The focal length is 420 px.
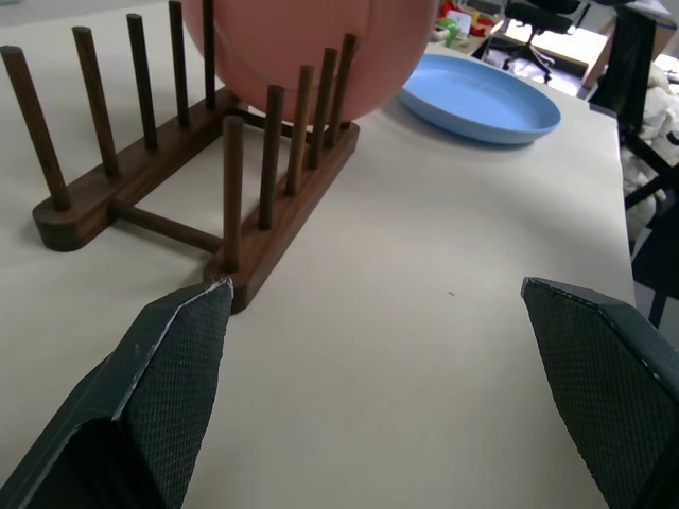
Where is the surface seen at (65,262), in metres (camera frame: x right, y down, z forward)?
(-0.126, 0.003, 0.191)

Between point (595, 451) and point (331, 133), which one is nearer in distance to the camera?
point (595, 451)

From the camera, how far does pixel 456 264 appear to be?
9.71 inches

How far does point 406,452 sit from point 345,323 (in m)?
0.063

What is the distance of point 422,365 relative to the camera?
190 millimetres

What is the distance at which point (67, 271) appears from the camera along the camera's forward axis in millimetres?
187

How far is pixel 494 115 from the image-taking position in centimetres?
43.0

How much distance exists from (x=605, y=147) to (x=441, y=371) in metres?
0.382

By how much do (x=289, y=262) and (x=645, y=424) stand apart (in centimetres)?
17.5

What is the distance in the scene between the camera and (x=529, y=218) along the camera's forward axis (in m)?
0.301

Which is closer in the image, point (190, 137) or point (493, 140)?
point (190, 137)

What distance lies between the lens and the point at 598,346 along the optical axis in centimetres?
7.3

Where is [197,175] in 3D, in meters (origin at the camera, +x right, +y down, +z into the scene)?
(-0.087, -0.050, 0.256)

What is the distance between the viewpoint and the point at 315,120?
0.794 ft

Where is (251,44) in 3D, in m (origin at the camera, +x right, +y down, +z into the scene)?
(-0.053, -0.131, 0.254)

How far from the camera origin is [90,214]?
0.643 ft

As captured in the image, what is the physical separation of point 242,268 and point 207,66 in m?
0.150

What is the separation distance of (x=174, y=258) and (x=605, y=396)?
7.33 inches

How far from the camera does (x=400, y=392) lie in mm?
176

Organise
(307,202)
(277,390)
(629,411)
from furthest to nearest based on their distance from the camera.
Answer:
1. (307,202)
2. (277,390)
3. (629,411)

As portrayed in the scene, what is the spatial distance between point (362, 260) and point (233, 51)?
0.508 ft

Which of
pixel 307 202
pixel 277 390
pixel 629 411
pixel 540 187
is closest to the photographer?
pixel 629 411
